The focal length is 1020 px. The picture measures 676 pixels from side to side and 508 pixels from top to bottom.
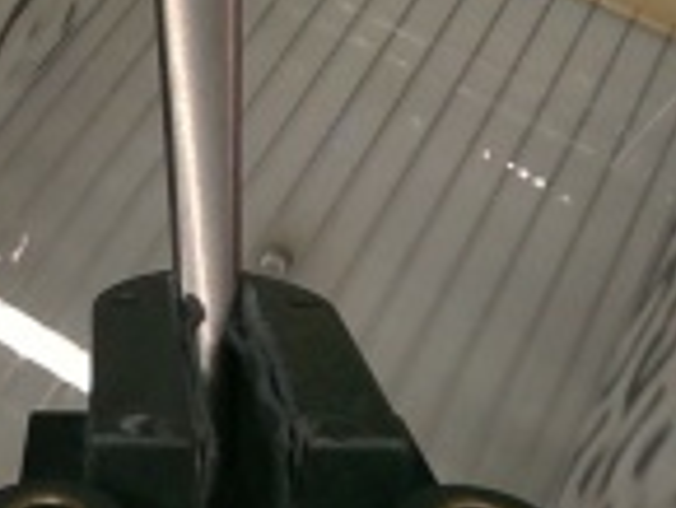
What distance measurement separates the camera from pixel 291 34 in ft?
0.861

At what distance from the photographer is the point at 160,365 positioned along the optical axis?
0.084 metres

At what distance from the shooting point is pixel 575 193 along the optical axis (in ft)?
0.846

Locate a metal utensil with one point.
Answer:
(188, 2)

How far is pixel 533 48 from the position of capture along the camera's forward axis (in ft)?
0.905

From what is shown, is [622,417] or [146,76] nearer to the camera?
[622,417]

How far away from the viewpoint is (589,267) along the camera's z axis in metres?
0.249

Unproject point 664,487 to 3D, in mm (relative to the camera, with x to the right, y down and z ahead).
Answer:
(49, 37, 174)

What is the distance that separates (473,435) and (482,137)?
0.076 m

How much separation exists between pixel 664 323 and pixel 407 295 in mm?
51

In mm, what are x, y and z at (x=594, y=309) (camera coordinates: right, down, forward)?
(55, 13, 244)

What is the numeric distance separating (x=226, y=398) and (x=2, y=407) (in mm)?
125

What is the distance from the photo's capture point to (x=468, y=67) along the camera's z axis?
0.269m

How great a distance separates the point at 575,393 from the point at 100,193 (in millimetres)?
113

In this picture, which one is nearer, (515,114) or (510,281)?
(510,281)

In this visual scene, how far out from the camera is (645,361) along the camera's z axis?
0.218 m

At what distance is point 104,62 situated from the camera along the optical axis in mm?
247

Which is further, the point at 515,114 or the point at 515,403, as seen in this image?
the point at 515,114
